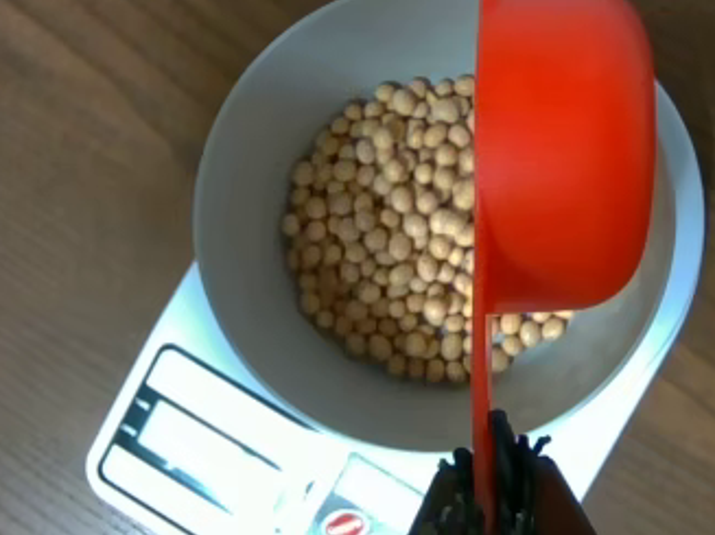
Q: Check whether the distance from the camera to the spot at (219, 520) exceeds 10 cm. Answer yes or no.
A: yes
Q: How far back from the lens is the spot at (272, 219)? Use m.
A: 0.22 m
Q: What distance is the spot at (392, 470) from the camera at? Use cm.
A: 24 cm
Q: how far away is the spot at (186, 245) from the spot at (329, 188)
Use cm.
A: 8 cm
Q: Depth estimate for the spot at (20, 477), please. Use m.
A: 0.28 m
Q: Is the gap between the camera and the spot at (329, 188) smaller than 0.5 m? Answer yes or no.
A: yes
